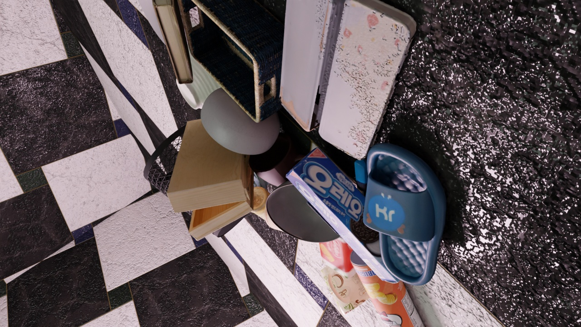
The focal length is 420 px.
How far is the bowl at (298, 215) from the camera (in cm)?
73.0
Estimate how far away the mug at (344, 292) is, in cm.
84.1
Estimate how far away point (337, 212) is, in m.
0.598
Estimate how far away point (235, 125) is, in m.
0.662
